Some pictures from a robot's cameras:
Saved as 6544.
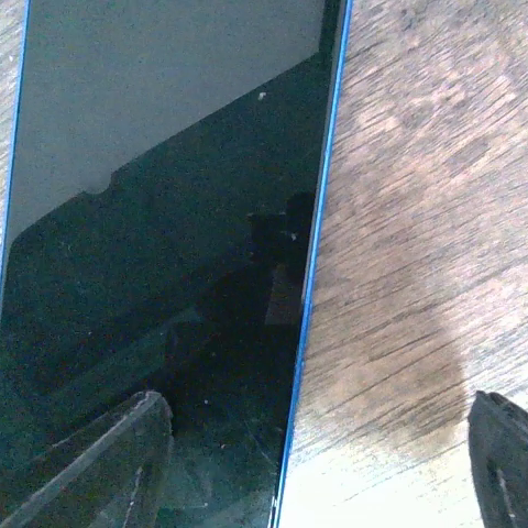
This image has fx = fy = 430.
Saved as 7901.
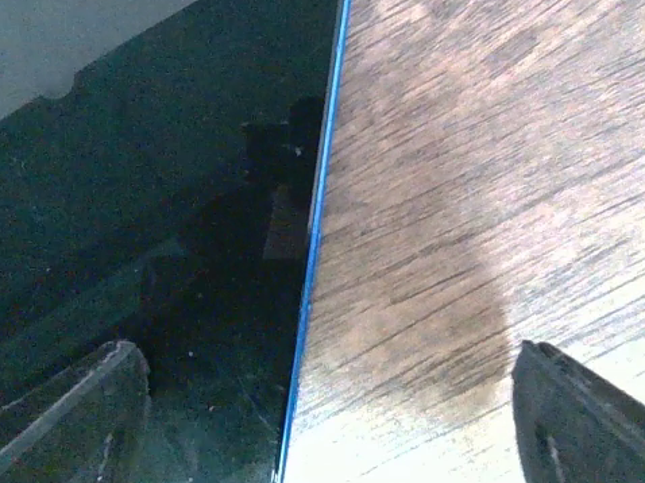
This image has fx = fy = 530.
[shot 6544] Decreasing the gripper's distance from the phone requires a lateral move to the left.
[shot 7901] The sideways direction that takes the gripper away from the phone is right.
